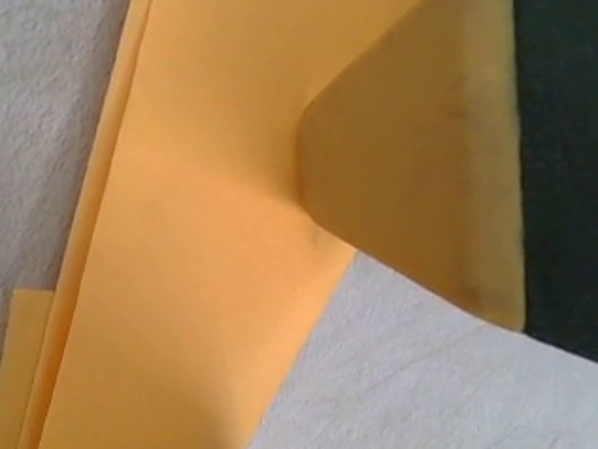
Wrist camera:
### Distance of the spot at column 255, row 389 from the lens? I need it in centimetres.
11.0 centimetres

### Range to the spot at column 14, row 251? I need it in centimetres.
8.3 centimetres

### What's the distance from my viewpoint to the spot at column 25, row 104? I need it in centimetres.
8.3 centimetres

### Which has the lower depth value, the spot at column 114, row 423 or the spot at column 332, row 321?
the spot at column 114, row 423

